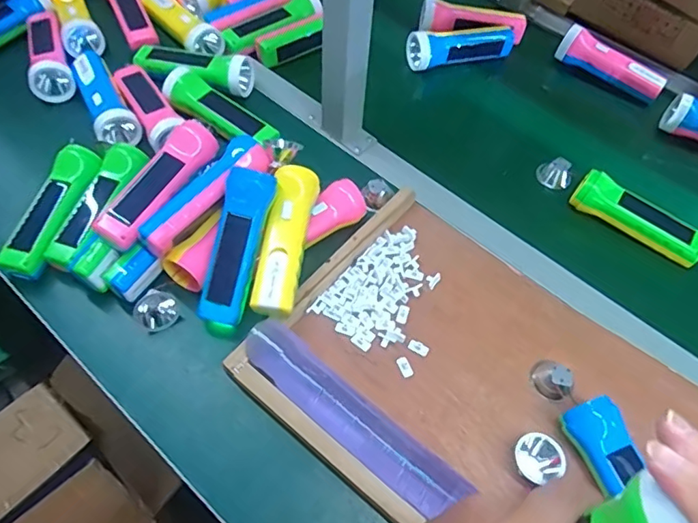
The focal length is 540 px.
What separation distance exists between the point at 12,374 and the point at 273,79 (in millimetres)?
908

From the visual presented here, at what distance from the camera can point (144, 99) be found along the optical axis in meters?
0.723

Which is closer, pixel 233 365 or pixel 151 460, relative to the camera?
pixel 233 365

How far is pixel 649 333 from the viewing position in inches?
22.78

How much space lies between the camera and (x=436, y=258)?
604 millimetres

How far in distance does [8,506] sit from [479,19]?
3.472 ft

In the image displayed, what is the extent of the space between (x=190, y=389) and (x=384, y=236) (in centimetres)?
26.4

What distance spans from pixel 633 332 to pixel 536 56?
1.599 ft

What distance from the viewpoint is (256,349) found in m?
0.518

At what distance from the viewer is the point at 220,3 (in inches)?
31.64

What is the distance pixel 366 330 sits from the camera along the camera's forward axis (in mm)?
554

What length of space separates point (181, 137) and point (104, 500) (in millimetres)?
560

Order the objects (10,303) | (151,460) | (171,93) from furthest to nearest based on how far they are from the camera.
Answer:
(10,303) → (151,460) → (171,93)

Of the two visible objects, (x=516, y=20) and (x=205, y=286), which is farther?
(x=516, y=20)

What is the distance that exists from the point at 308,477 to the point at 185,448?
0.376ft

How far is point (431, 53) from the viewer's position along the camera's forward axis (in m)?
0.781

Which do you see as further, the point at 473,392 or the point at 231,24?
the point at 231,24

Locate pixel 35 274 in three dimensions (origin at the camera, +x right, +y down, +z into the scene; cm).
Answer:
(-33.0, 1.4, 57.0)

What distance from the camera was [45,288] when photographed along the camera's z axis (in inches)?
23.34

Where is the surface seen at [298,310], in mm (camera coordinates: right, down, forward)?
(-52, 51, 555)

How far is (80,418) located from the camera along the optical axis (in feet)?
2.949

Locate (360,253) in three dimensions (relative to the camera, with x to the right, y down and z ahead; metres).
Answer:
(0.013, -0.008, 0.595)

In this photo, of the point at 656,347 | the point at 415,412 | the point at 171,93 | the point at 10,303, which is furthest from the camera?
the point at 10,303
